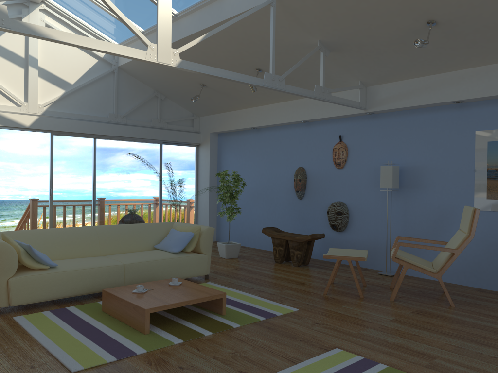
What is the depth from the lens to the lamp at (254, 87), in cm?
637.7
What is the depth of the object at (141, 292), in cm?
383.1
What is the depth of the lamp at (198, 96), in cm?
740.2
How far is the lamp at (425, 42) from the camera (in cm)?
442.5
